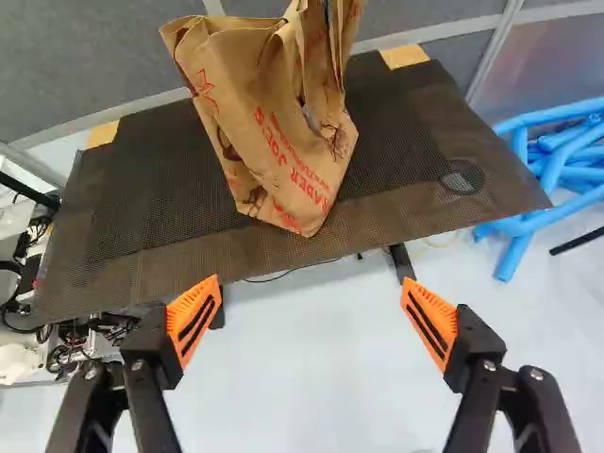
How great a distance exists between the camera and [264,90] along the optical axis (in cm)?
26.9

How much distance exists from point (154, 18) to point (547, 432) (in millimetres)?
920

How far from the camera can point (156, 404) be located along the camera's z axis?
89 millimetres

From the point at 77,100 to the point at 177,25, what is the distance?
0.829m

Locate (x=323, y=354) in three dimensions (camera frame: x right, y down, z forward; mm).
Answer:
(53, 499, 944)

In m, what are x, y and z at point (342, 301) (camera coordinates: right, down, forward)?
(0.144, 0.300, 1.026)

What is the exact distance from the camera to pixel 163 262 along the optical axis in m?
0.479

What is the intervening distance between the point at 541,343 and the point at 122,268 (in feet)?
4.669

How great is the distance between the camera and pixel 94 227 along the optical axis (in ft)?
1.774

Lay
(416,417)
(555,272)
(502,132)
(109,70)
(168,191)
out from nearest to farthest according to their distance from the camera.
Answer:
1. (168,191)
2. (109,70)
3. (416,417)
4. (555,272)
5. (502,132)

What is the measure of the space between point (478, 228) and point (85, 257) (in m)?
1.431

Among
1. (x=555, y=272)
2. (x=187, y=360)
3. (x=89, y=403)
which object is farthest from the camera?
(x=555, y=272)

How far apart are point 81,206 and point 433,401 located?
130.3 cm

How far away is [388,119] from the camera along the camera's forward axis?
1.895ft

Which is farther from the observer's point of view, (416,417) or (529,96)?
(529,96)

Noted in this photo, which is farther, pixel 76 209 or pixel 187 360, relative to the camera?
pixel 76 209

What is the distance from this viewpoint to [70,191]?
1.985 feet

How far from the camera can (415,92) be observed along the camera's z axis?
610mm

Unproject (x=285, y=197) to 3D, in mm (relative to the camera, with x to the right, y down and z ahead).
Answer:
(-37, -56, 331)

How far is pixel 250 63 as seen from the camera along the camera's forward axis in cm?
22.5

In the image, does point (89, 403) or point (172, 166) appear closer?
point (89, 403)

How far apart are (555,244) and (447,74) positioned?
3.208 ft

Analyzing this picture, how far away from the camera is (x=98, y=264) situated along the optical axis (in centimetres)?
49.6
